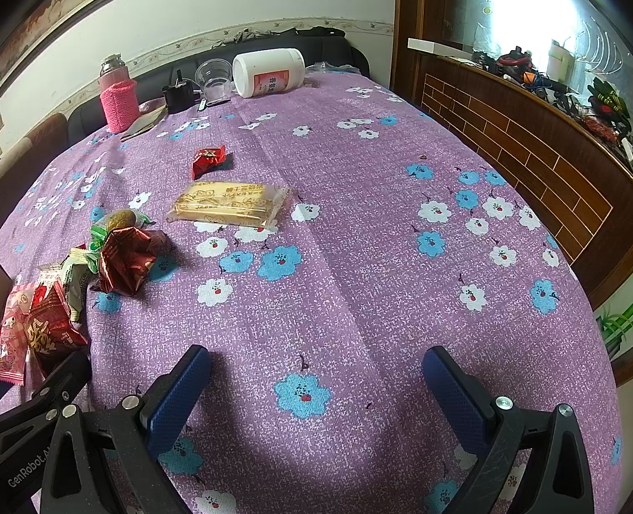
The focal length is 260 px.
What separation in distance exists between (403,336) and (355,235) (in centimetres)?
7.0

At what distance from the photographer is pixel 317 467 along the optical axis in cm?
7.8

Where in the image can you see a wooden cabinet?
(529, 143)

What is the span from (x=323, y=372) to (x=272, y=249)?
79 mm

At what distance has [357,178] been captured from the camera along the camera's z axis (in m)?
0.20

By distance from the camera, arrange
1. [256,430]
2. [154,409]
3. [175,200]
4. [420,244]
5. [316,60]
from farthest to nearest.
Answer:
1. [316,60]
2. [175,200]
3. [420,244]
4. [256,430]
5. [154,409]

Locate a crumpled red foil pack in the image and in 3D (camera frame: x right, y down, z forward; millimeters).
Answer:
[126, 260], at (-113, 0, 123)

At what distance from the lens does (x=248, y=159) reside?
0.22 m

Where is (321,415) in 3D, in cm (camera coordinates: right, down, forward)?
(0.2, 6.6, 9.3)

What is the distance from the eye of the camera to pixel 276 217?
0.559ft

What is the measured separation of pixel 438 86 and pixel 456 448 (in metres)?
1.22

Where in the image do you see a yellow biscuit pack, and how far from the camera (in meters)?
(229, 204), 0.168 meters

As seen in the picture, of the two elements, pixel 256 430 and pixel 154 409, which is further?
pixel 256 430

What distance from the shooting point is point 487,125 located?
0.63 metres

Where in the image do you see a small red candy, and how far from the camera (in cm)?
(207, 158), 20.8 cm

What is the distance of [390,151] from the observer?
8.79 inches

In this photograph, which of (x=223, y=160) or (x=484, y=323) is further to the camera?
(x=223, y=160)

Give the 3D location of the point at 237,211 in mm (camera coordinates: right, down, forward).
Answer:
(-52, -31, 164)

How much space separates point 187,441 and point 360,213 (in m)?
0.17

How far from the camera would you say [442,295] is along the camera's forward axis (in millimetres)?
129

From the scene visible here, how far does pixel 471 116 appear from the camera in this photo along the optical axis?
2.285 feet
